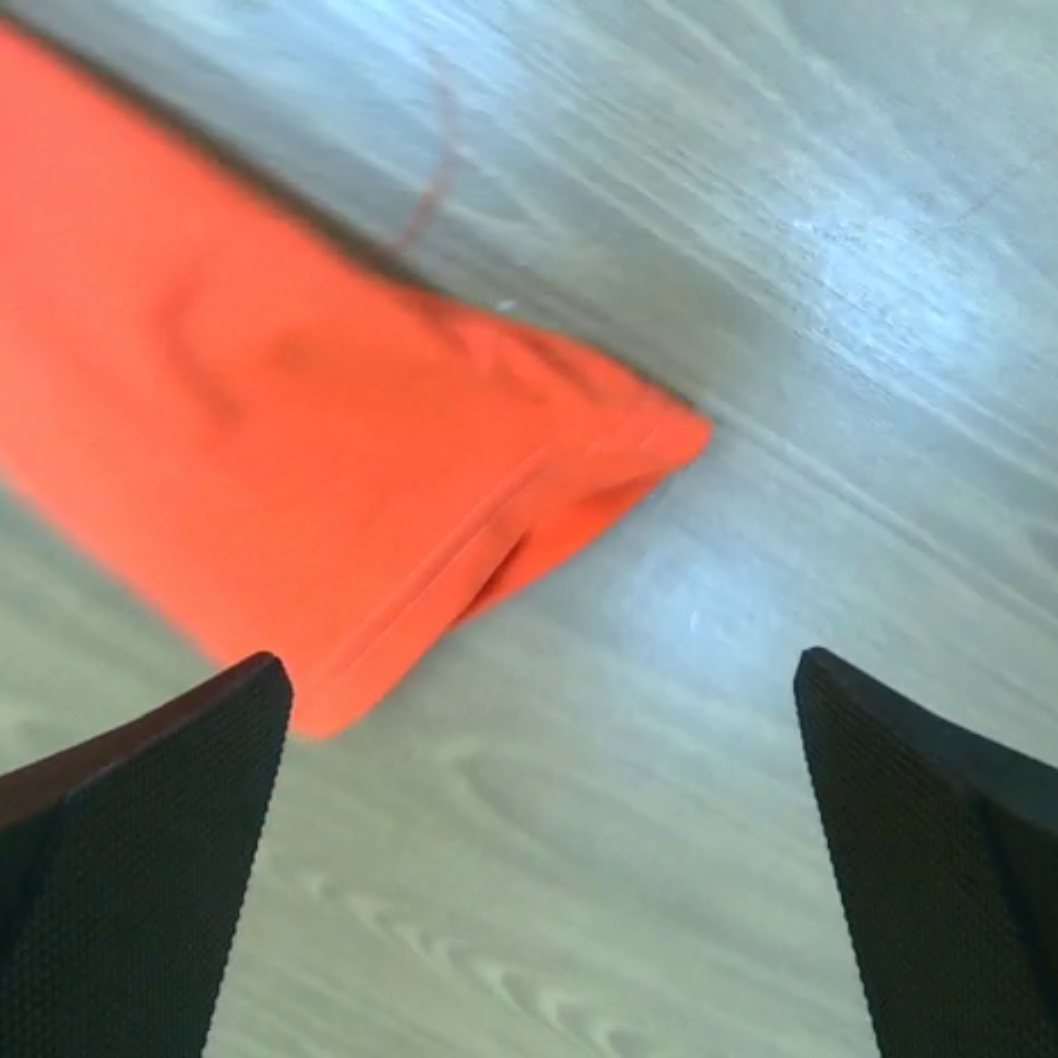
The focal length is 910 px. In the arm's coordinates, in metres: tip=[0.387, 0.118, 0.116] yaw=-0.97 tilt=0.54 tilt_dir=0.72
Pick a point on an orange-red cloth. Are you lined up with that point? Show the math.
Orange-red cloth: at (315, 454)
Spot straight below the gripper: (574, 521)
Offset right in the picture ≈ -0.065 m
Offset up in the picture ≈ 0.017 m
Picture right, in the arm's axes = (cos(yaw), sin(yaw)) = (cos(-0.97), sin(-0.97)) = (0.565, -0.825)
Picture up, in the arm's axes = (-sin(yaw), cos(yaw)) = (0.825, 0.565)
Move = offset right × picture right + offset up × picture up = -0.065 × (0.565, -0.825) + 0.017 × (0.825, 0.565) = (-0.023, 0.063) m
Target = tip + move = (0.387, 0.118) + (-0.023, 0.063) = (0.364, 0.181) m
Distance to move = √((-0.023)² + 0.063²) = 0.067 m
Lined up (within 0.02 m)? 0.067 ≥ 0.02, so no
